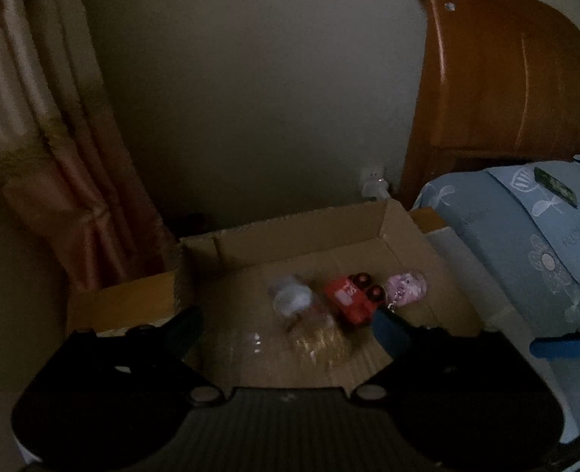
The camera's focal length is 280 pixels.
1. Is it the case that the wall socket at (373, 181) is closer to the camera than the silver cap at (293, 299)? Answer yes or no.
No.
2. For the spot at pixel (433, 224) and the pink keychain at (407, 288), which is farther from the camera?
The spot at pixel (433, 224).
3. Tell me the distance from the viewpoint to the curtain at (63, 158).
297 millimetres.
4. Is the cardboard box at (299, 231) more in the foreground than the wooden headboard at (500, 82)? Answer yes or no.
Yes.
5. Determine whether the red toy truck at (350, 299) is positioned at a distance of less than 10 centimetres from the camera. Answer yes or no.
No.
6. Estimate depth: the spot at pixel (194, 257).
288 millimetres.
